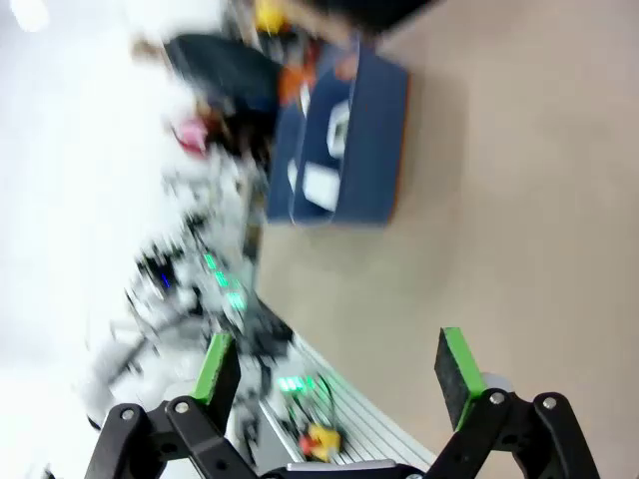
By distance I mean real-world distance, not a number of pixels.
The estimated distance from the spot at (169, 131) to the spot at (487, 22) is 526.8 cm.
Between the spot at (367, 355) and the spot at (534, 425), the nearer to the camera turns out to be the spot at (534, 425).
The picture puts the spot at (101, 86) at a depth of 426.3 cm.
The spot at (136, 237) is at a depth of 486.9 cm.
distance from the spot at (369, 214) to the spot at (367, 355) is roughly 21.2 cm
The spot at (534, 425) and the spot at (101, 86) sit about 582.5 cm from each other.
